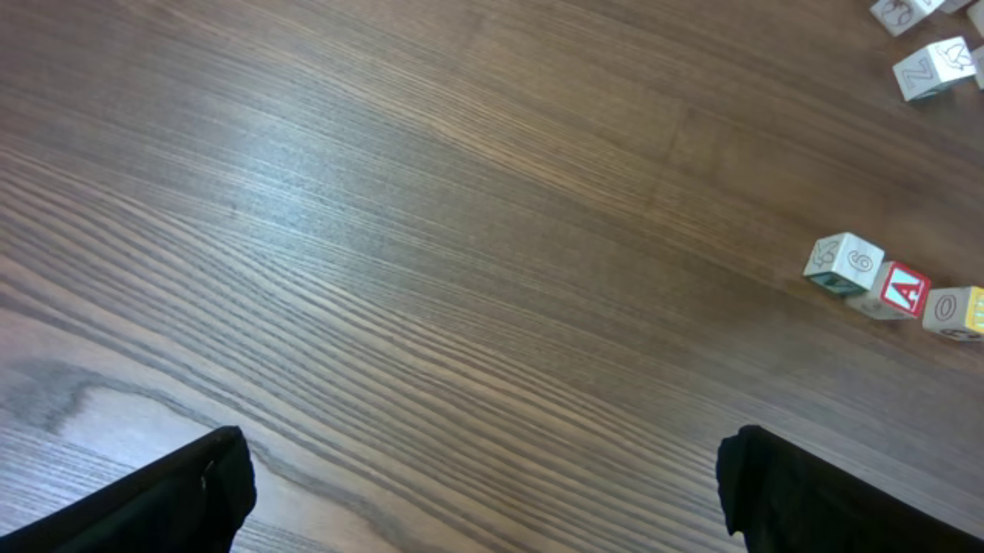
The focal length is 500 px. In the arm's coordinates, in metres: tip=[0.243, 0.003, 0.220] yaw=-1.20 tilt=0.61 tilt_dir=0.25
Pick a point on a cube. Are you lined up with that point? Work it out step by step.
Cube: pixel (846, 258)
Where the gripper would land if lowered straight down: (461, 382)
Gap right in the image ≈ 0.252 m
Gap up in the image ≈ 0.083 m
Image right, in the arm's axes = (cos(yaw), sin(yaw)) = (cos(-1.20), sin(-1.20)) = (0.362, -0.932)
Image up, in the arm's axes = (-sin(yaw), cos(yaw)) = (0.932, 0.362)
Move = gap right · image right + gap up · image up = 0.252 · (0.362, -0.932) + 0.083 · (0.932, 0.362) = (0.169, -0.205) m
Target = tip + move = (0.243, 0.003) + (0.169, -0.205) = (0.412, -0.202) m
Distance to move = √(0.169² + (-0.205)²) = 0.266 m
Lined up (within 0.02 m)? 0.266 ≥ 0.02, so no
